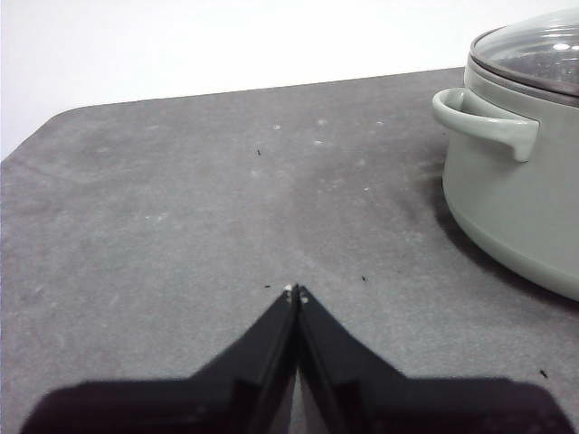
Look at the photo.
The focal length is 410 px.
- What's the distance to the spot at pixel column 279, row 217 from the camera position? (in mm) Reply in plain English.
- Somewhere near 385mm.
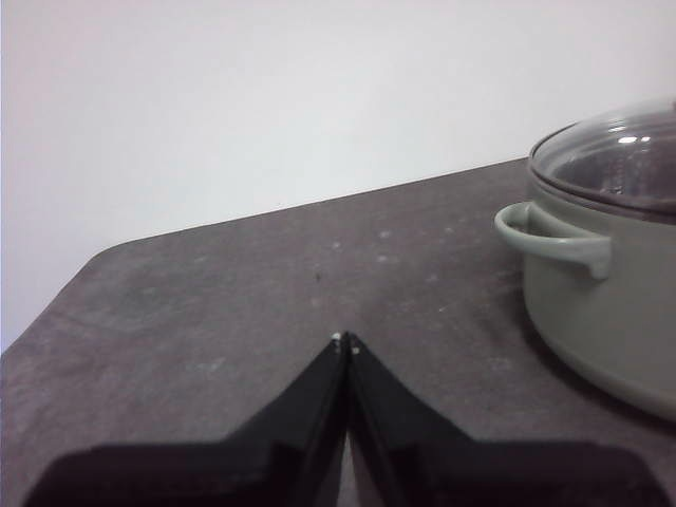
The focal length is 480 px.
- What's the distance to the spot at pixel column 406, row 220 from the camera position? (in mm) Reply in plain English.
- Somewhere near 641mm.
